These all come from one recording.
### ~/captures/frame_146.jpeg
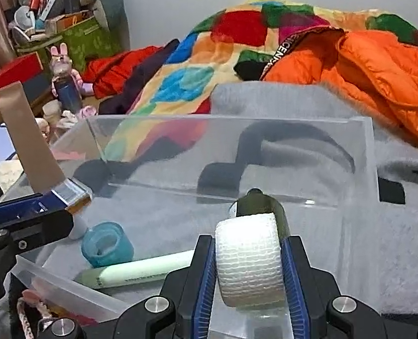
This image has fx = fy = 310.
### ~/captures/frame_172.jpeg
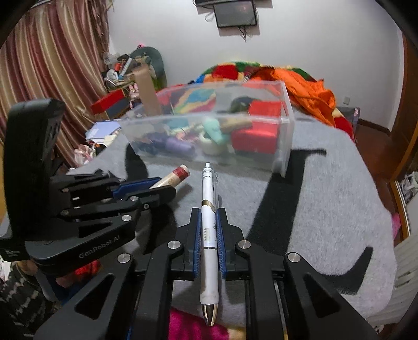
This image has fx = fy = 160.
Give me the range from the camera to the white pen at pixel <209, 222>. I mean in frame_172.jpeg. 11.1 cm
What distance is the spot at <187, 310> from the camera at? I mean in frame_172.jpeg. 9.4 cm
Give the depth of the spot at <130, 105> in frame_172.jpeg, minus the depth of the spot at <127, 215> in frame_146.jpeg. 94.2 cm
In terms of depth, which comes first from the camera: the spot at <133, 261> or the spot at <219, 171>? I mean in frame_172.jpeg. the spot at <133, 261>
